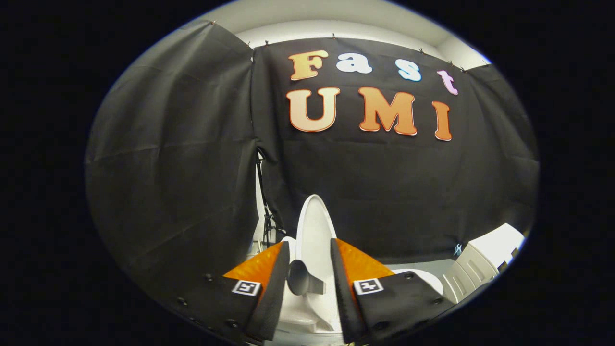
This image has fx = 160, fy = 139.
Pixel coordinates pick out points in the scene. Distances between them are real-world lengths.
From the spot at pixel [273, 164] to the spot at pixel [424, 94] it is one hundred twenty-nine centimetres.
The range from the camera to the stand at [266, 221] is one hundred twenty-four centimetres.
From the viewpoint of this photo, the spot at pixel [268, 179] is one hundred fourteen centimetres away.
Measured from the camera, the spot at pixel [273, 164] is one hundred twelve centimetres away.
